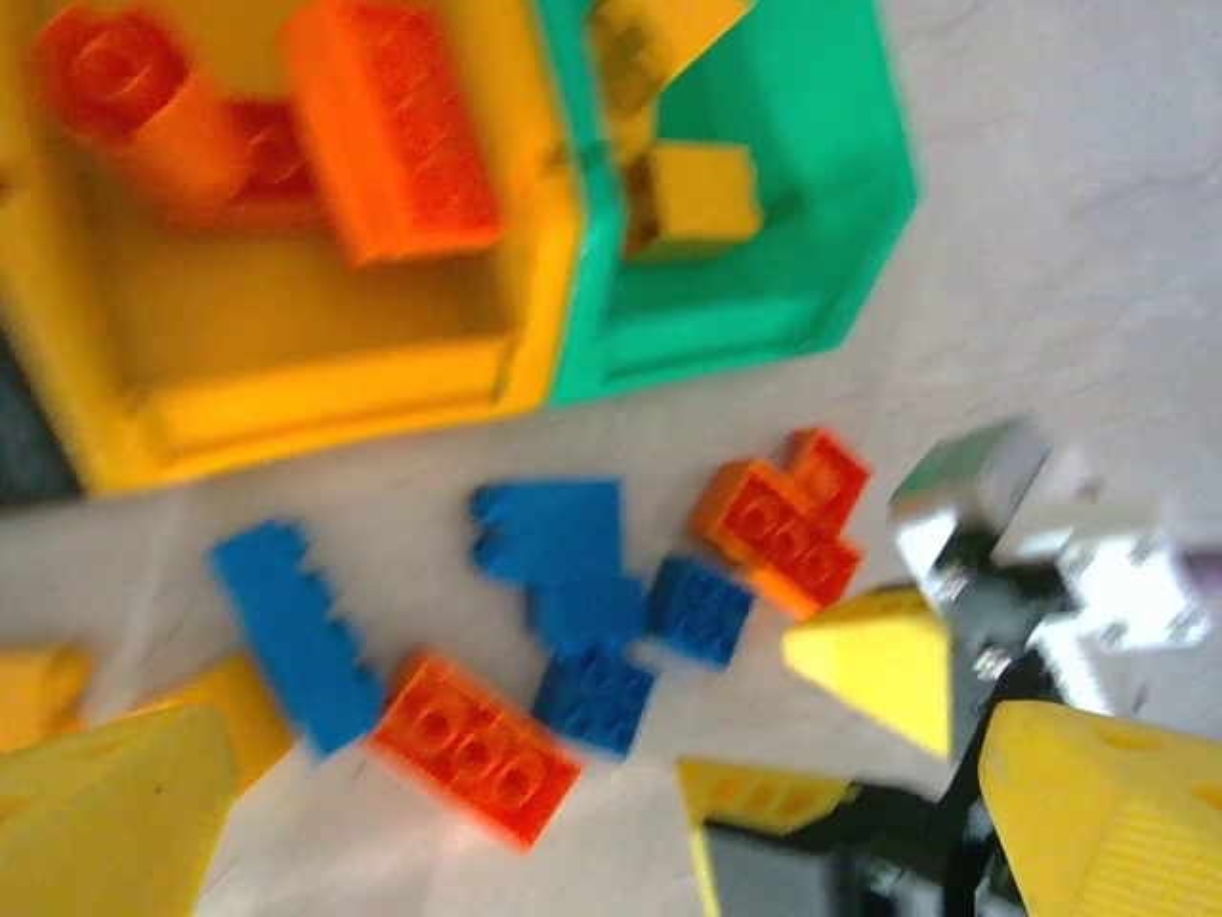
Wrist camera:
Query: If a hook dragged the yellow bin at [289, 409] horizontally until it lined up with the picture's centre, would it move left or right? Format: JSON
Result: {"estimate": "right"}
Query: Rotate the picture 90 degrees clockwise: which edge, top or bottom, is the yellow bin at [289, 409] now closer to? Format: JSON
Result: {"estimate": "top"}
